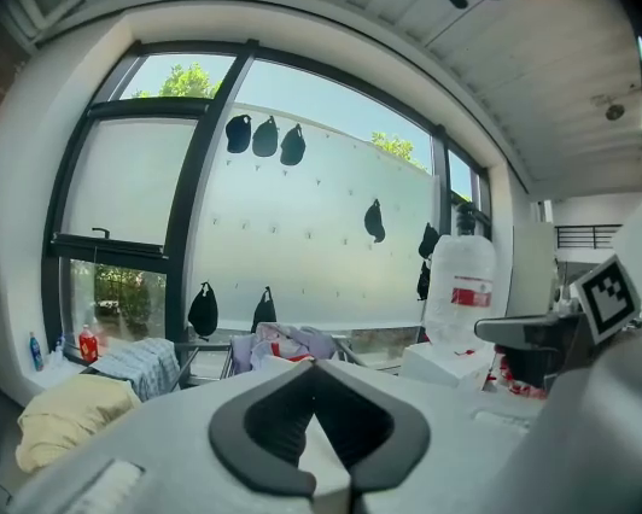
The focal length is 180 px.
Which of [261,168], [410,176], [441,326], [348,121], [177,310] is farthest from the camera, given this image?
[410,176]

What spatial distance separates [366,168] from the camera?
44.16 inches

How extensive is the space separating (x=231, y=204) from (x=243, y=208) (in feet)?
0.209

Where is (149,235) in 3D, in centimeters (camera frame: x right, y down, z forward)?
(-79.7, -11.4, 65.3)

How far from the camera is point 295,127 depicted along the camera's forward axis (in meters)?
0.947

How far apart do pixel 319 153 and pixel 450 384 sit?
4.100 ft

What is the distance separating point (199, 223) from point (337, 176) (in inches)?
31.39

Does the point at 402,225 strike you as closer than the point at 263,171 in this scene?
No

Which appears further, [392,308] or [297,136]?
[392,308]

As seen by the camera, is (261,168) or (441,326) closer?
(441,326)

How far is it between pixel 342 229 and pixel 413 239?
23.08 inches

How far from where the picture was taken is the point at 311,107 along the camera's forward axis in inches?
39.66

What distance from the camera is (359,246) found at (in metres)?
1.093

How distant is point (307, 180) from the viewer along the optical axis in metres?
0.981

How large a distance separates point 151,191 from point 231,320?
0.762m

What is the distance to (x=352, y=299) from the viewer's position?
1.081 meters

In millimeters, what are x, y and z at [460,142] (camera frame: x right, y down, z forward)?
(1423, -1184, 1473)

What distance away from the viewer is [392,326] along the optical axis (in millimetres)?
1202

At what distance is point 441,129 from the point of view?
1.338m

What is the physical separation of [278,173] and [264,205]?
7.77 inches

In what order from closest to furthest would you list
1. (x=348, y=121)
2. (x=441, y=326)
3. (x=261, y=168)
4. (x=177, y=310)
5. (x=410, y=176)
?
(x=441, y=326) < (x=177, y=310) < (x=261, y=168) < (x=348, y=121) < (x=410, y=176)

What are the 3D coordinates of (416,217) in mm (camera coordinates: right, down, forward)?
(713, -298, 1276)

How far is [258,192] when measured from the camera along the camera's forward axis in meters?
0.891
